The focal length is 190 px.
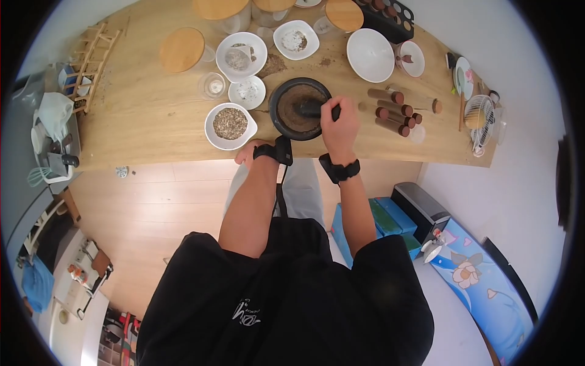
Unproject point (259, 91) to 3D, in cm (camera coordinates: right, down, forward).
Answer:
(-6.1, -22.0, 41.1)

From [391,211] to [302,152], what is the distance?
1.47 metres

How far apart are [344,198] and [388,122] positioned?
0.28m

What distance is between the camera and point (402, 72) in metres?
0.44

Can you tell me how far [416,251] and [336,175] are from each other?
55.33 inches

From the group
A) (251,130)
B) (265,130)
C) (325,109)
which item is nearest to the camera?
(325,109)

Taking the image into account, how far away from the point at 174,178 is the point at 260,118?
3.874ft

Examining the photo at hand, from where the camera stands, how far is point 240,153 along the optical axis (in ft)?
1.54

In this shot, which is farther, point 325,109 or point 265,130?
point 265,130

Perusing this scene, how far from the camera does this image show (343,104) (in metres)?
0.30

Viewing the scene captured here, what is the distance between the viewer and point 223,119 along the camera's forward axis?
0.41m

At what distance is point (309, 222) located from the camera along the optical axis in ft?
1.76

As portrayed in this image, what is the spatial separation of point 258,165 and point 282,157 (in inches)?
2.13

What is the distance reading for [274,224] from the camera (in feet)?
1.57

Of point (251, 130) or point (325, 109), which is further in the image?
point (251, 130)

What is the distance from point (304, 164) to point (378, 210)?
1.18 metres

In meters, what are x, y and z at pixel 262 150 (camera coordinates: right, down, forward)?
(-0.051, -0.072, 0.416)

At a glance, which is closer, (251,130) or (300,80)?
(300,80)

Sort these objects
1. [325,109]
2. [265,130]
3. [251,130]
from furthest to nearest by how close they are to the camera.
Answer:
[265,130] → [251,130] → [325,109]

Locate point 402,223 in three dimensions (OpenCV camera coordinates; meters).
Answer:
(1.025, 0.354, 1.374)

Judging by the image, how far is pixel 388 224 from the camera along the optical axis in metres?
1.40

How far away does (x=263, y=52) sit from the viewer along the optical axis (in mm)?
341

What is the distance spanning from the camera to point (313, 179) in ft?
2.42
